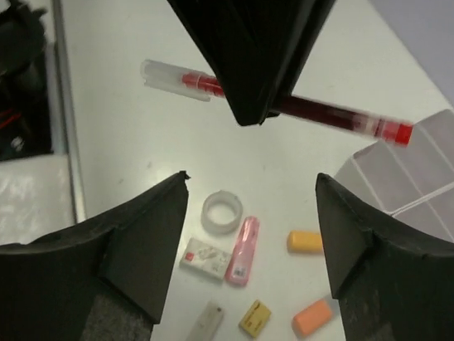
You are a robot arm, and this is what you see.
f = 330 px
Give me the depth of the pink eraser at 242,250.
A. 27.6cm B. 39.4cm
B
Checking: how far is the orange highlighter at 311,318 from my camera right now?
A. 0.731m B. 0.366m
B
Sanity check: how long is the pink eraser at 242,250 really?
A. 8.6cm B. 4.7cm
A
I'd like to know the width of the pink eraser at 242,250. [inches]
1.0in.
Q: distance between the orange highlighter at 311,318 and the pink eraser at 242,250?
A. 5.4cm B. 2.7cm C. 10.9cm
C
